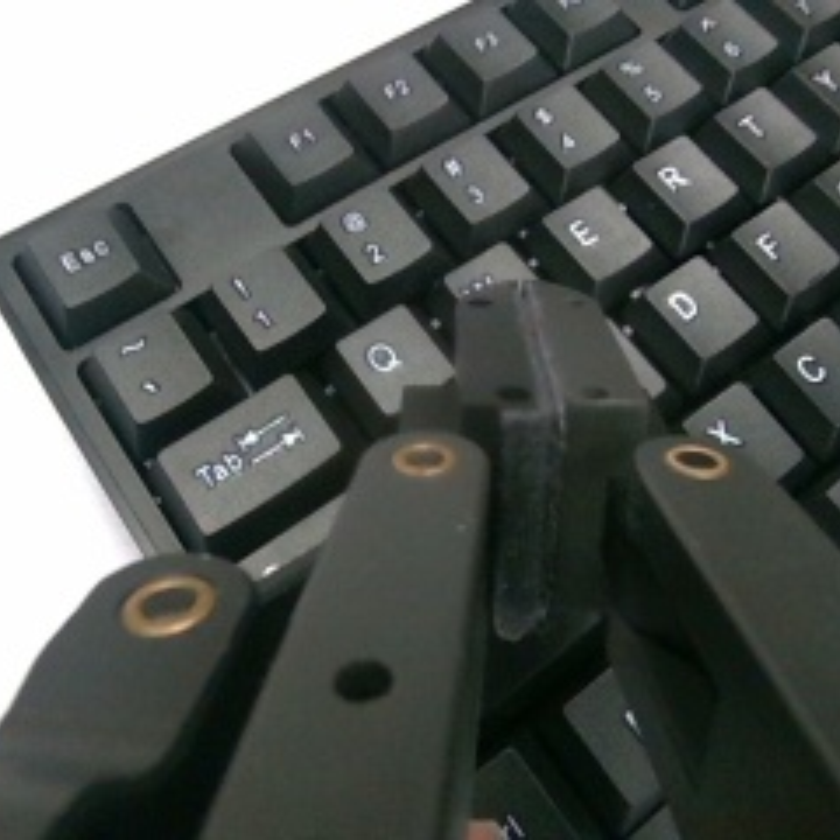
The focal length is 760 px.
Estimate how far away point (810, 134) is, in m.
0.127
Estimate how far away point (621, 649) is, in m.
0.083
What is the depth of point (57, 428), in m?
0.124
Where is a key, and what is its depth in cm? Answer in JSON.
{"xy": [92, 267], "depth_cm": 11.1}
